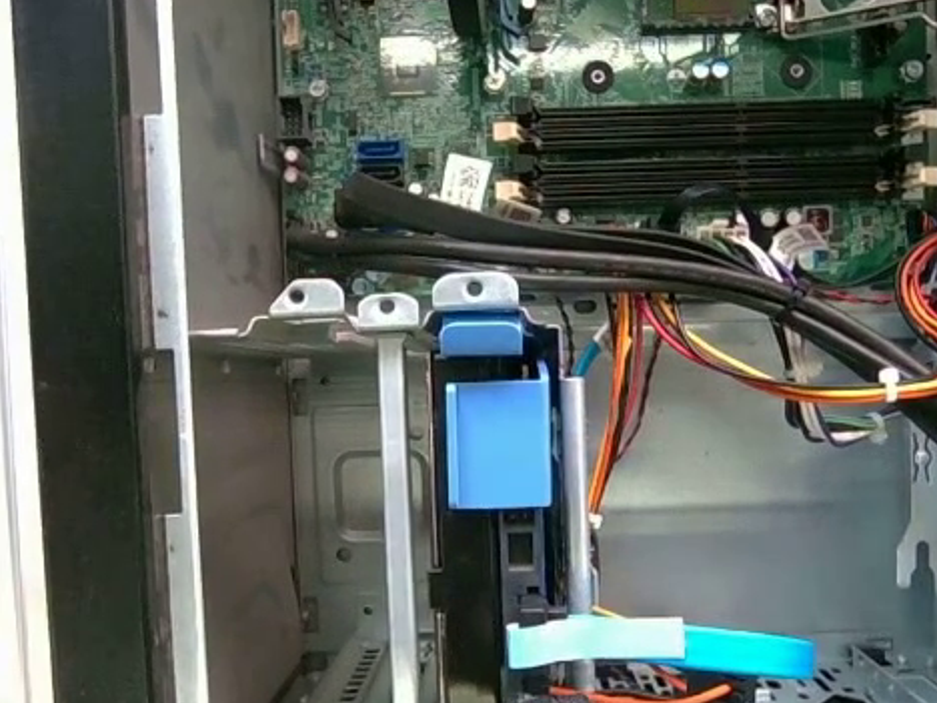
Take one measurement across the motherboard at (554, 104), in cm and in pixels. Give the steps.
Physical size ≈ 23.5 cm
Edge pixels: (281, 104), (921, 104)
Size in pixels = 921 - 281 = 640 px
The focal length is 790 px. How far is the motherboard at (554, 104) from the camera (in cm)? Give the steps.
Depth = focal length × physical size / size in pixels = 790 × 23.5 / 640 = 29.0 cm
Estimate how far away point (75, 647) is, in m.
0.147
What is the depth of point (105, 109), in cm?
14.3
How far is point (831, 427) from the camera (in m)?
0.278
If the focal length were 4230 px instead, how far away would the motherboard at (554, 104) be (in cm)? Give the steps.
Depth = focal length × physical size / size in pixels = 4230 × 23.5 / 640 = 155.3 cm
